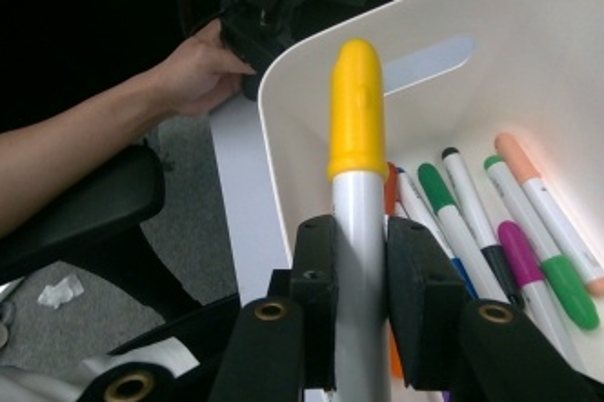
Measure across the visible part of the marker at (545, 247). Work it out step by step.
Physical span ≈ 13.2 cm
Edges: (493, 155), (591, 327)
Span in the image = sqrt((591 - 493)^2 + (327 - 155)^2) = 198 px
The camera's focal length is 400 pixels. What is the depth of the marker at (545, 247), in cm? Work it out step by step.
Depth = focal length * physical span / span in the image = 400 * 13.2 / 198 = 26.7 cm
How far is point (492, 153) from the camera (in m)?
0.306
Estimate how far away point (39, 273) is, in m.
1.264
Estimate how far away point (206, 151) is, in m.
1.346
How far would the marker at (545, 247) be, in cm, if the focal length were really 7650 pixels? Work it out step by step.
Depth = focal length * physical span / span in the image = 7650 * 13.2 / 198 = 510.0 cm
